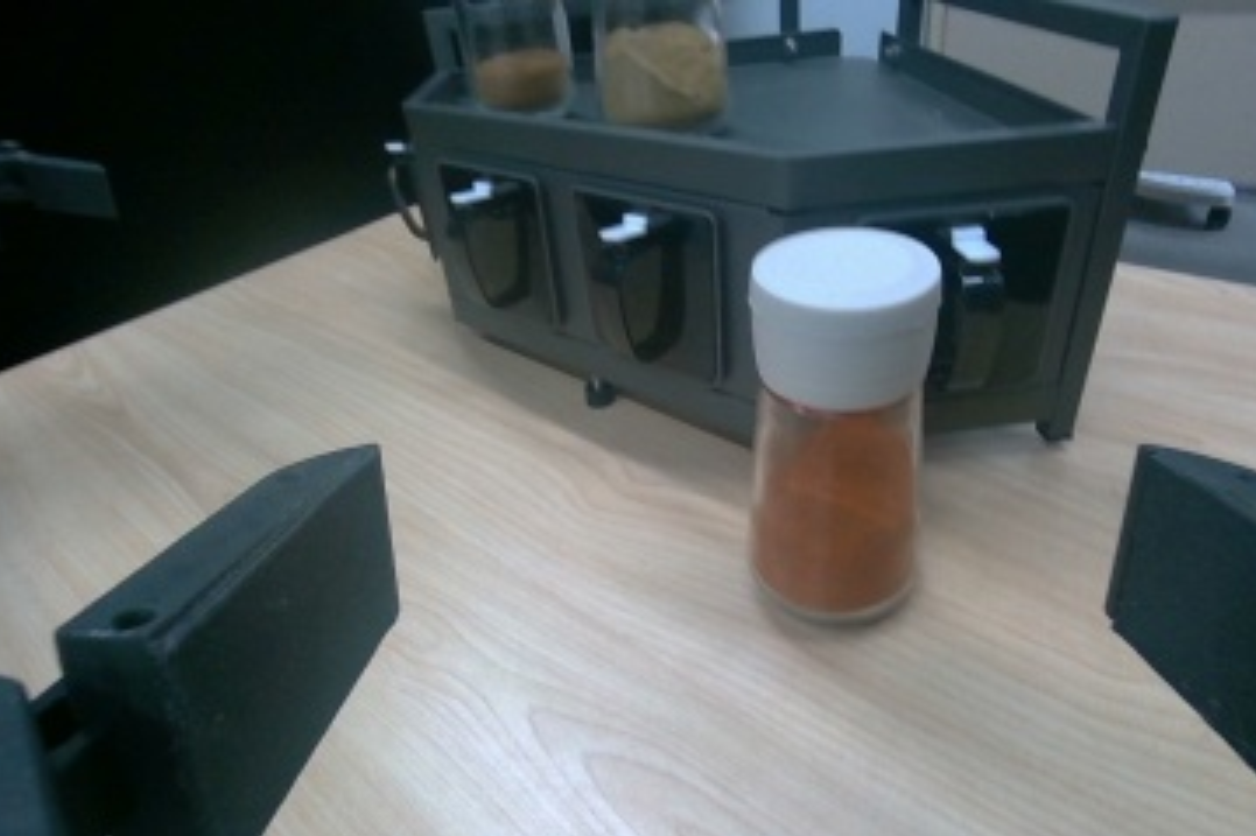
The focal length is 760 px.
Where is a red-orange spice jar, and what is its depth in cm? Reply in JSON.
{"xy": [848, 281], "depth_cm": 22.9}
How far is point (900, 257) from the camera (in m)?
0.239
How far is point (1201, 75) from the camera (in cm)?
131.3
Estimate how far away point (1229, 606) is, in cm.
8.1
